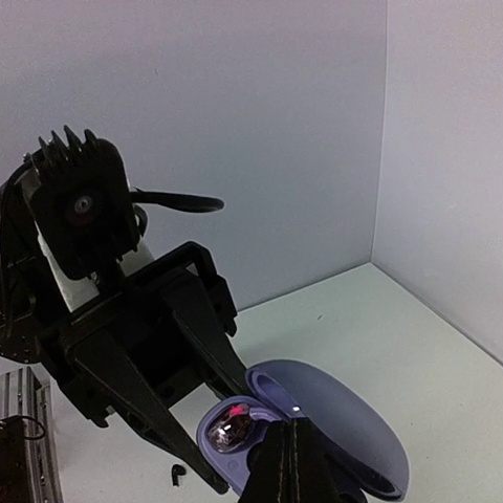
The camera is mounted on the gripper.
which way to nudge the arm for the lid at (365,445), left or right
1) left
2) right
2
